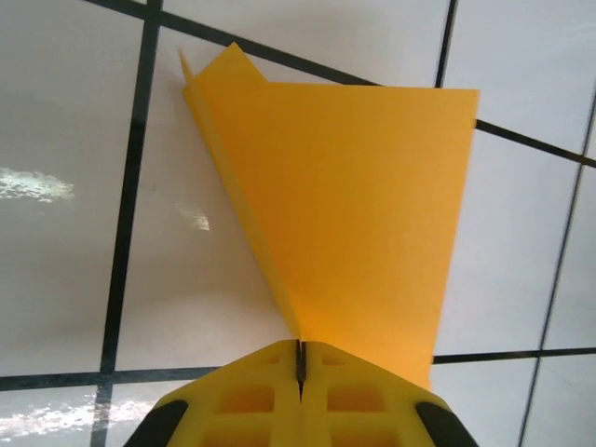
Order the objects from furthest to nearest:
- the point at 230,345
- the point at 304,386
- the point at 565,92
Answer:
the point at 565,92, the point at 230,345, the point at 304,386

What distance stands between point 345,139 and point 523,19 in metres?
0.108

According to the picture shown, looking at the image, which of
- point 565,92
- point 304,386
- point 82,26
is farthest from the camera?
point 565,92

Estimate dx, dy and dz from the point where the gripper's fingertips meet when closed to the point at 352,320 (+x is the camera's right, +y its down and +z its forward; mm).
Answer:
(17, -2, 29)

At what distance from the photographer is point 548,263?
0.593ft

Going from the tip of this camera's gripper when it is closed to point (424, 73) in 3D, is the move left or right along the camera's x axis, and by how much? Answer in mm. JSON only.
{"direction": "right", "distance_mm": 45}

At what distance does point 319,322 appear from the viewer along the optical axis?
0.399 feet

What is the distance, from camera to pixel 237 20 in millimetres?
105

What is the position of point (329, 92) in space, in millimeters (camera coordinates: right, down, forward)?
(9, -38, 106)

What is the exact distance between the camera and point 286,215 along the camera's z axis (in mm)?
113

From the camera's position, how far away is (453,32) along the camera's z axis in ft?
0.450

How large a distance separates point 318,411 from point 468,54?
0.464ft

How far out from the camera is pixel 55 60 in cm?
8.9

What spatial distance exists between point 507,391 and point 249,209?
6.46 inches

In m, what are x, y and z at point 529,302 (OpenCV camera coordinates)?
(0.114, 0.037, 0.178)

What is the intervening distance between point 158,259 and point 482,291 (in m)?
0.137

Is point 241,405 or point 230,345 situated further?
point 230,345

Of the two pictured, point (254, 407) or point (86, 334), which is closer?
point (254, 407)

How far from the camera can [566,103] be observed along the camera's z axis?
0.557 feet

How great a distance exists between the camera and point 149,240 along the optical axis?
0.103 meters

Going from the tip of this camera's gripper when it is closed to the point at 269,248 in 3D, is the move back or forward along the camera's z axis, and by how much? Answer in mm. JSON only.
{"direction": "forward", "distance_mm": 21}

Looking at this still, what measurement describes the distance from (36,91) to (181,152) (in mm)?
36

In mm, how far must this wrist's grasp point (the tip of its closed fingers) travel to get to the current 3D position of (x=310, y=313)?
28

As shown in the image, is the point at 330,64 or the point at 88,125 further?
the point at 330,64

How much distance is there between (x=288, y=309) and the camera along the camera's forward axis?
0.121 meters

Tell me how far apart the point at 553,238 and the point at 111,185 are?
0.639ft

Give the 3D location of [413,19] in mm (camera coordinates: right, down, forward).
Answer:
(42, -73, 129)
